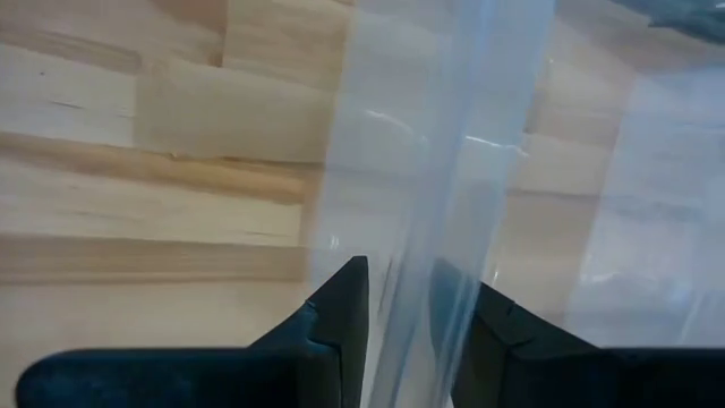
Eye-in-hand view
Judging by eye, the spot at pixel (229,306) is 204 millimetres from the camera.
From the lens, the spot at pixel (485,226) is about 250 millimetres away.
The image puts the spot at pixel (323,134) at a depth of 199 millimetres.
The spot at pixel (401,188) sits 223 millimetres from the camera.
In camera coordinates, the spot at pixel (654,92) has a depth of 280 millimetres.
The distance between the camera and the spot at pixel (43,37) comes out to 151 millimetres.
distance from the spot at pixel (654,92) to the spot at pixel (230,92) is roughly 308 millimetres
distance from the spot at pixel (43,37) to the spot at pixel (485,226) is roughly 251 millimetres
